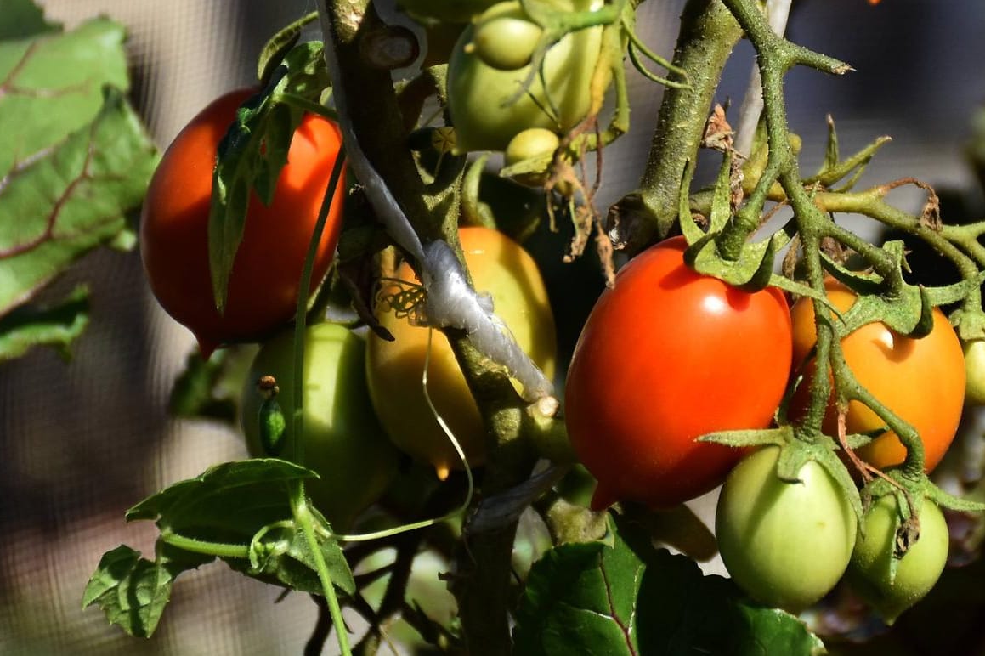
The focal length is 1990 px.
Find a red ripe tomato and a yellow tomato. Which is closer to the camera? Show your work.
Red ripe tomato: at (673, 377), depth ≈ 41.8 cm
Yellow tomato: at (439, 361), depth ≈ 47.2 cm
Comparison: 41.8 < 47.2
Closer: red ripe tomato
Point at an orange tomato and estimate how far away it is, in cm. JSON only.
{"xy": [258, 239], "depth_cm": 46.0}
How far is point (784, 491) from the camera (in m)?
0.412
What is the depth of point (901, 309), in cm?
43.4
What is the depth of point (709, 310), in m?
0.417
